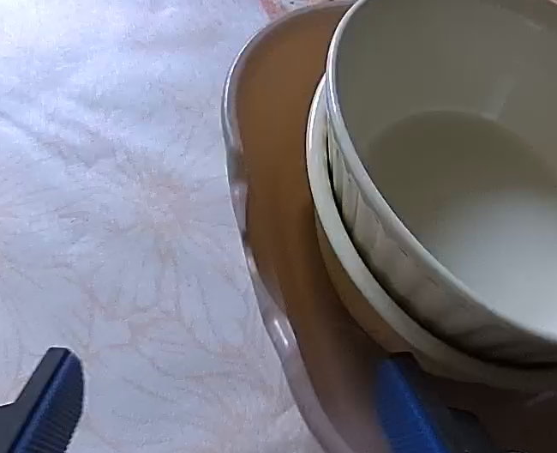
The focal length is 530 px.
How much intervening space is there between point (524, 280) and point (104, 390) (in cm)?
14.1

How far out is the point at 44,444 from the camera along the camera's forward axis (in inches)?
3.32

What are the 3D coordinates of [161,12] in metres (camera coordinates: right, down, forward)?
(-0.057, -0.108, 0.248)

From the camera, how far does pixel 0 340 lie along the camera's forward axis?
0.164m

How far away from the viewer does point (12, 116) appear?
20.7cm

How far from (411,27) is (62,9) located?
0.602 feet

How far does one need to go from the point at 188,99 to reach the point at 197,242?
0.069 m

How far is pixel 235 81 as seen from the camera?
14.8 cm

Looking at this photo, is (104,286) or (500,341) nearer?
(500,341)

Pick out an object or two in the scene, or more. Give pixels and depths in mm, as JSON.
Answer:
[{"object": "pink floral tablecloth", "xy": [26, 111], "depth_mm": 210}, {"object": "worktop", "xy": [78, 179], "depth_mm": 198}, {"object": "brown scalloped plate", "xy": [284, 214], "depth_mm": 141}]

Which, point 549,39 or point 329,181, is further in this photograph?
point 549,39

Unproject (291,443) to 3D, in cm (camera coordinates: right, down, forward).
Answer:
(0.5, 7.2, 16.5)

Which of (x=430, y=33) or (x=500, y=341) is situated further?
(x=430, y=33)

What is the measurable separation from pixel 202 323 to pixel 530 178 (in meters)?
0.127

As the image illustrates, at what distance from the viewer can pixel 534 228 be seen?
0.164 m

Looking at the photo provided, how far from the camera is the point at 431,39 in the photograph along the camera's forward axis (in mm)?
160

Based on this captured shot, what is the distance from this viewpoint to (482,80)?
0.566ft

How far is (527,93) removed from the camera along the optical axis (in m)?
0.172
